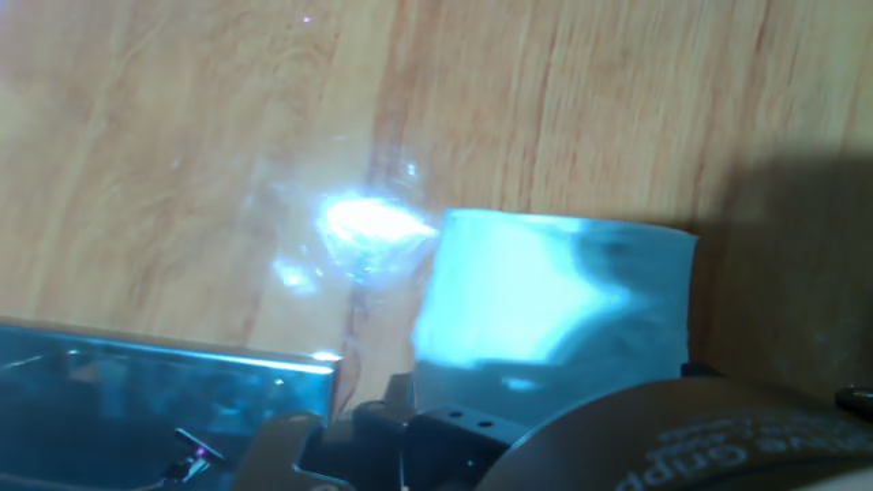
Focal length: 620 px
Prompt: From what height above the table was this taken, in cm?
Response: About 29.1 centimetres

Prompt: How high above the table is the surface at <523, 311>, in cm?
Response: About 8.7 centimetres

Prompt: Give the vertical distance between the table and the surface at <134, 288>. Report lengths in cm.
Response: About 0.0 centimetres

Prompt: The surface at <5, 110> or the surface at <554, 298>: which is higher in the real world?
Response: The surface at <554, 298>

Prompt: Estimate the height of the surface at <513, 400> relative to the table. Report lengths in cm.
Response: About 8.8 centimetres

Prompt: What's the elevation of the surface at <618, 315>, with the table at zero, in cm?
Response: About 8.8 centimetres

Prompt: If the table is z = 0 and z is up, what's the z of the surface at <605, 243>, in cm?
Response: About 8.9 centimetres

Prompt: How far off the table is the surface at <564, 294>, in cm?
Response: About 8.9 centimetres

